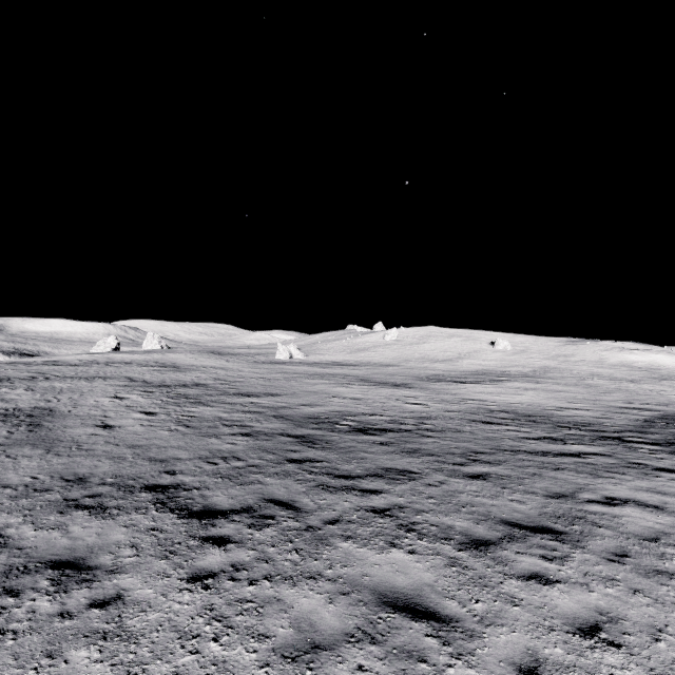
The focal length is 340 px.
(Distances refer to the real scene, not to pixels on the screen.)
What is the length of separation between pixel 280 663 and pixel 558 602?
171 inches

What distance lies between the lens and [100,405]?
18.8 metres

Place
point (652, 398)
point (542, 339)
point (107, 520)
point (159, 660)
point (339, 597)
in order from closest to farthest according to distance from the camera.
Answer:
point (159, 660)
point (339, 597)
point (107, 520)
point (652, 398)
point (542, 339)

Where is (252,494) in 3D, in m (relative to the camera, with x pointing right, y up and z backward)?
(-2.18, -4.01, -8.65)

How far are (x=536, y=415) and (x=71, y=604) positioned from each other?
23944mm

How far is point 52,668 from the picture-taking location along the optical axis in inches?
153

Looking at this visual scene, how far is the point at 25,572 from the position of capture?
5.45m

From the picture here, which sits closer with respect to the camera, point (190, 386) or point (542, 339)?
point (190, 386)

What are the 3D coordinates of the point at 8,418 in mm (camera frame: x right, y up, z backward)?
(-14526, -3567, -14922)

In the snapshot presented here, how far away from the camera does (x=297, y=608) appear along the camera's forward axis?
16.3 ft

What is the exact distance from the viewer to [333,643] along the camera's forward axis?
439 cm

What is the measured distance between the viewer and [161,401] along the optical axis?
21.0m

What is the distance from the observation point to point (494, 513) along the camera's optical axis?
818cm

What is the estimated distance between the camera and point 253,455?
38.3ft

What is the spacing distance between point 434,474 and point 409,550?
441cm

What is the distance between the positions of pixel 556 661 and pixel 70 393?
26371 millimetres

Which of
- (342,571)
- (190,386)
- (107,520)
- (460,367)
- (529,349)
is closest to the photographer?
(342,571)

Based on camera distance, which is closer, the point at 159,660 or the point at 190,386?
the point at 159,660

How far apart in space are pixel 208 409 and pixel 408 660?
17040mm

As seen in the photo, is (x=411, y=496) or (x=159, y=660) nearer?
(x=159, y=660)

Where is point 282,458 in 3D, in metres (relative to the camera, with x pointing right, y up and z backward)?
(-1.88, -4.11, -11.48)

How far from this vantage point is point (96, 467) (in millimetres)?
9922

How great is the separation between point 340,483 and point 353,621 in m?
4.81
